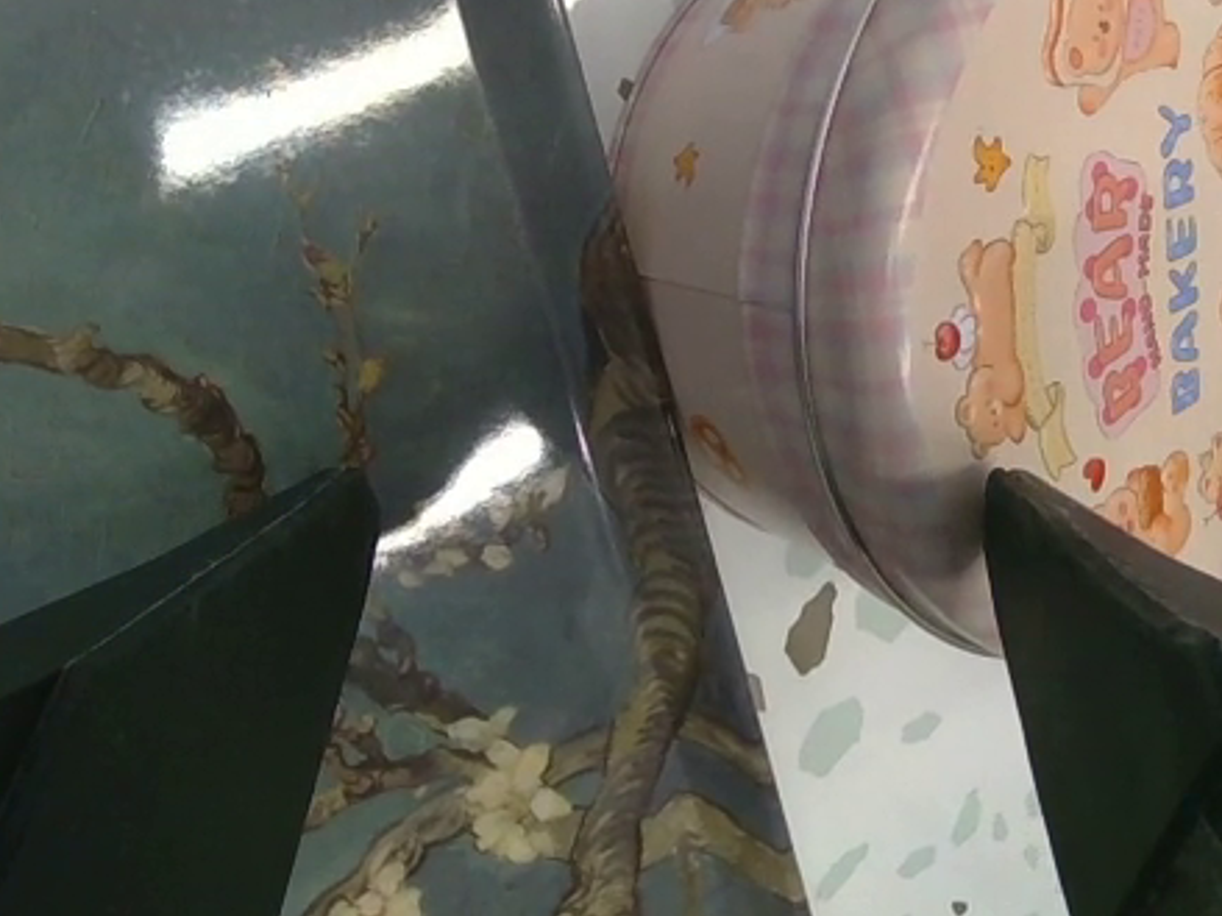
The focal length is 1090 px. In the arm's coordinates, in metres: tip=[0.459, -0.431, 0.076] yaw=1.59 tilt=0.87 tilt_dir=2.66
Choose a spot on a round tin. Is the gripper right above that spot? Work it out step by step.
Round tin: at (997, 151)
Spot straight below the gripper: (539, 423)
Error right in the image ≈ 0.040 m
Error up in the image ≈ 0.046 m
Image right, in the arm's axes = (cos(yaw), sin(yaw)) = (cos(1.59), sin(1.59)) = (-0.019, 1.000)
Image up, in the arm's axes = (-sin(yaw), cos(yaw)) = (-1.000, -0.019)
Move = error right × image right + error up × image up = 0.040 × (-0.019, 1.000) + 0.046 × (-1.000, -0.019) = (-0.047, 0.039) m
Target = tip + move = (0.459, -0.431) + (-0.047, 0.039) = (0.412, -0.392) m
Distance to move = √((-0.047)² + 0.039²) = 0.061 m
Lined up (within 0.02 m)? 0.061 ≥ 0.02, so no
